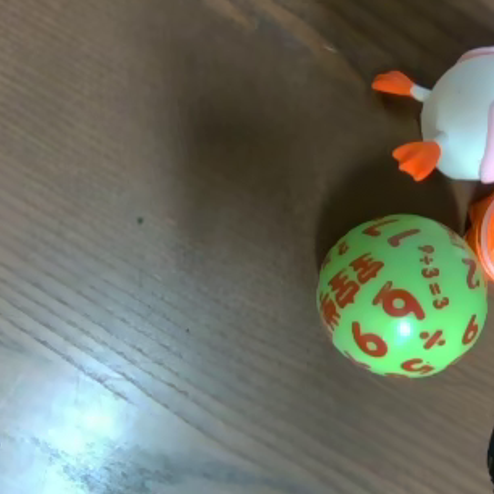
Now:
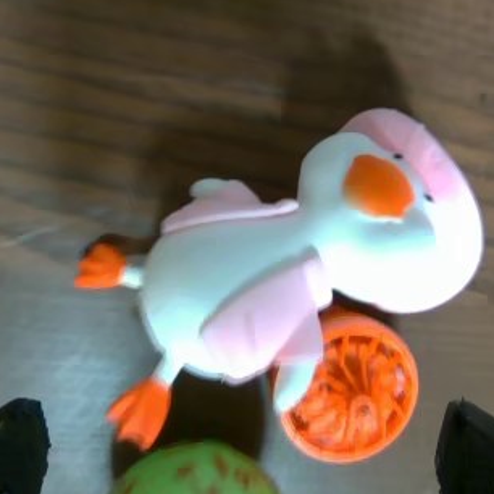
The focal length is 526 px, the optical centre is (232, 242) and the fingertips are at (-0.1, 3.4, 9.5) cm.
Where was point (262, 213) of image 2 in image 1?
out of view
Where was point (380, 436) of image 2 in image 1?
out of view
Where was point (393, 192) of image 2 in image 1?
out of view
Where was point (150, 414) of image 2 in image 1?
[424, 162]
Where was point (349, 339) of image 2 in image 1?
out of view
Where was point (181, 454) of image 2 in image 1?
[414, 220]
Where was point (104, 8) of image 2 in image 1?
out of view
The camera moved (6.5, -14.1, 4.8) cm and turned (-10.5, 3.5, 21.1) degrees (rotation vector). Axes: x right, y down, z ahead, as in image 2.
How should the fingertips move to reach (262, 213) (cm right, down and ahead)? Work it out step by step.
In image 1: out of view, so can't triangulate
Estimated depth ≈ 14.9 cm
Right of the camera = (x − centre x) × depth ÷ focal length = (262 − 232) × 14.9 ÷ 526 = 0.8 cm
Down from the camera = (y − centre y) × depth ÷ focal length = (213 − 242) × 14.9 ÷ 526 = -0.8 cm
From the fingertips = (right, down, depth) − fingertips = (0.8, -0.8, 14.9) − (-0.1, 3.4, 9.5) = (0.9, -4.2, 5.4) cm
Would the fingertips close on that exact spot? no
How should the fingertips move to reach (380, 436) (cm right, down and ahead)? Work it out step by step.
In image 1: out of view, so can't triangulate
Estimated depth ≈ 18.2 cm
Right of the camera = (x − centre x) × depth ÷ focal length = (380 − 232) × 18.2 ÷ 526 = 5.1 cm
Down from the camera = (y − centre y) × depth ÷ focal length = (436 − 242) × 18.2 ÷ 526 = 6.7 cm
From the fingertips = (right, down, depth) − fingertips = (5.1, 6.7, 18.2) − (-0.1, 3.4, 9.5) = (5.2, 3.3, 8.7) cm
Would the fingertips close on that exact spot? no
